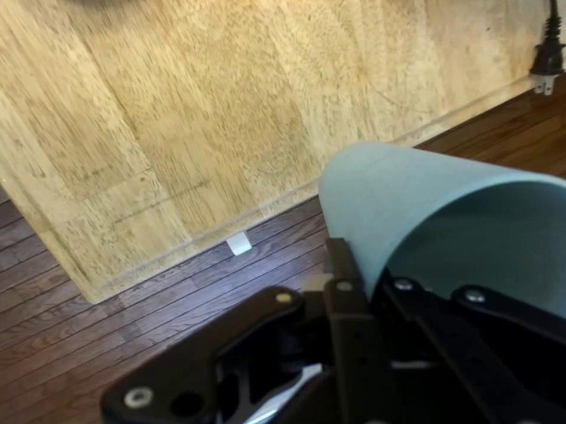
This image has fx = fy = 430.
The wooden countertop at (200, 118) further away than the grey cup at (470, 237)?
yep
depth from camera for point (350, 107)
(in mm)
374 millimetres or so.
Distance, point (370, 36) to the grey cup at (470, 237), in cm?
22.5 centimetres or so.
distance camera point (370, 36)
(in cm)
Its depth is about 35.7 centimetres.
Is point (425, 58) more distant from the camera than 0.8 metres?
nope
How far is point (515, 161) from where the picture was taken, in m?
I'd estimate 1.790 metres.
